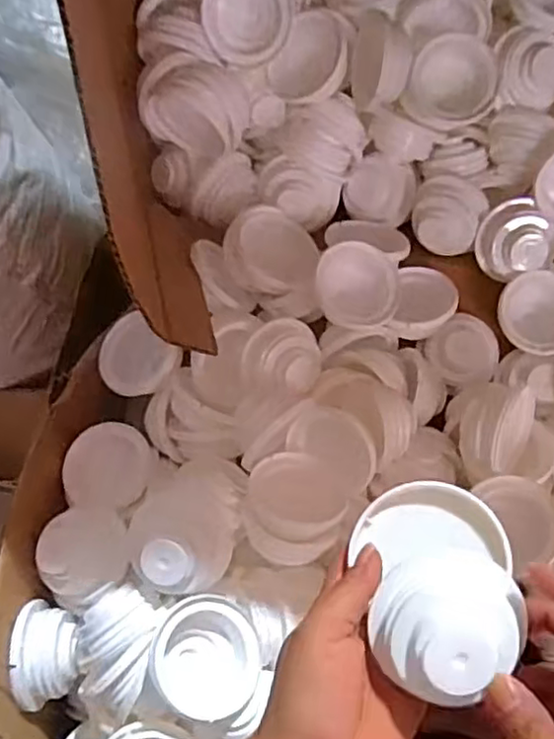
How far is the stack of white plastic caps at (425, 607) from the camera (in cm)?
32.2
